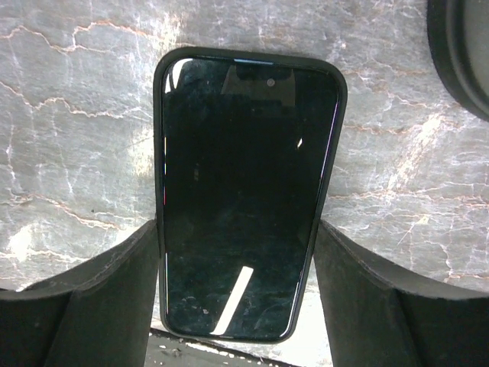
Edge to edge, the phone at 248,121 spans 0.078 meters.
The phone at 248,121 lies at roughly 0.124 meters from the camera.
